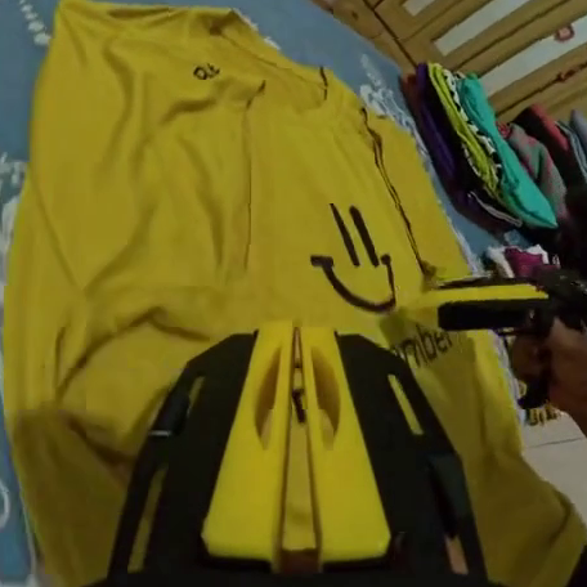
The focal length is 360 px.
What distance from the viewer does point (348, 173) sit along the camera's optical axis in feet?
1.869

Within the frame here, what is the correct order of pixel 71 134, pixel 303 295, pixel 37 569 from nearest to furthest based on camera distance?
pixel 37 569
pixel 71 134
pixel 303 295

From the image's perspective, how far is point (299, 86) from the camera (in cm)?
59.1

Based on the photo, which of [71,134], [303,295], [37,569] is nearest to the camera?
[37,569]

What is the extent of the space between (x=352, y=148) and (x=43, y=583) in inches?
27.41

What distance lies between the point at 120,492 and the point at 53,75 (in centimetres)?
38.8

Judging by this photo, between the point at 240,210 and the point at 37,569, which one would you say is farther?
the point at 240,210

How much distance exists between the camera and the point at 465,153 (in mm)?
872

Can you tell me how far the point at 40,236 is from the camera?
0.778ft

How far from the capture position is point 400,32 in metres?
2.303

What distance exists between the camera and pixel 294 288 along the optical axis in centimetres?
39.7

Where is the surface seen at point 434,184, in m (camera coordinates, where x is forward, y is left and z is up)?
(0.883, -0.361, 0.287)

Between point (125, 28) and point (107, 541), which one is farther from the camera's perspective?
point (125, 28)

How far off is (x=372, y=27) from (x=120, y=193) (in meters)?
3.088

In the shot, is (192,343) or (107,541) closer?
(107,541)

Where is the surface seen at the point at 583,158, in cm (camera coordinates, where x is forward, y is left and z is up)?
(117.3, -119.3, 59.7)

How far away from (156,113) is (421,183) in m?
0.590

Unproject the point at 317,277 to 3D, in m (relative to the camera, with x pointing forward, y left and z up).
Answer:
(0.427, -0.028, 0.019)

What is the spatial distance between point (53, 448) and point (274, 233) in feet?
0.998

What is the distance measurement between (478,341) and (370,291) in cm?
34.8

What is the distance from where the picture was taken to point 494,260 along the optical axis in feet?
2.902

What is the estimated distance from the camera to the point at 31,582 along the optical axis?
5.82 inches

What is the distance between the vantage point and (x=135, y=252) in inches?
10.99
